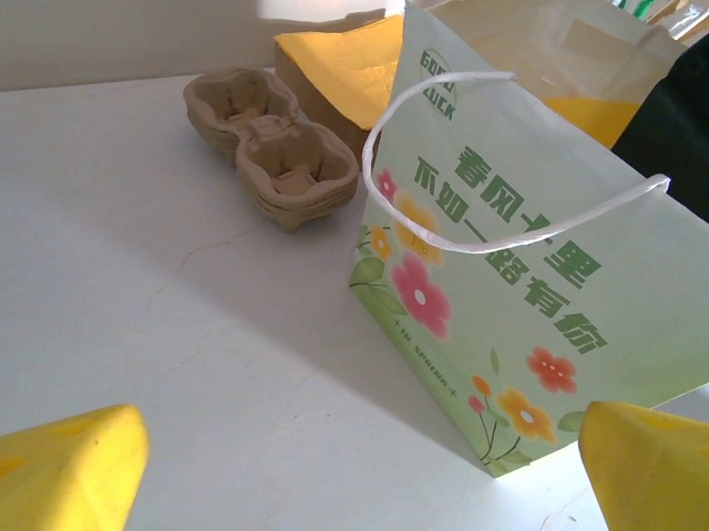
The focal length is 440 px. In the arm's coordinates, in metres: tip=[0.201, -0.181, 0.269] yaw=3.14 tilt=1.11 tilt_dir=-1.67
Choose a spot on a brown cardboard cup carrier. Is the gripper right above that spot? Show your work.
Brown cardboard cup carrier: pixel (271, 144)
Spot straight below the gripper: below the image
Offset right in the image ≈ -0.053 m
Offset up in the image ≈ 0.328 m
Image right, in the arm's axes = (cos(yaw), sin(yaw)) = (cos(3.14), sin(3.14)) = (-1.000, 0.002)
Image up, in the arm's axes = (-sin(yaw), cos(yaw)) = (-0.002, -1.000)
Move = offset right × image right + offset up × image up = -0.053 × (-1.000, 0.002) + 0.328 × (-0.002, -1.000) = (0.052, -0.328) m
New position = tip + move = (0.201, -0.181) + (0.052, -0.328) = (0.253, -0.509) m
Distance to move = √(0.052² + (-0.328)²) = 0.332 m
Lined up (within 0.02 m)? 0.332 ≥ 0.02, so no
